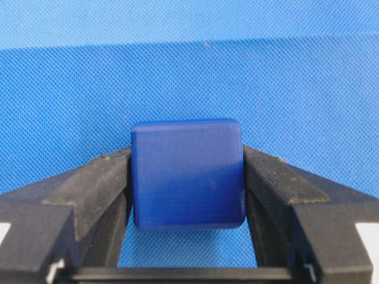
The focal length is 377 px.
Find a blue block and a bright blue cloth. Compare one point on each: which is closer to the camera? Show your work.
Blue block: pixel (187, 173), depth ≈ 13.8 cm
Bright blue cloth: pixel (296, 89), depth ≈ 18.1 cm
Compare the depths: 13.8 < 18.1
Closer to the camera: blue block
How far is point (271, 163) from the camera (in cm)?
13.0
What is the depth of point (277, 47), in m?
0.182
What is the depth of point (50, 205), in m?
0.094
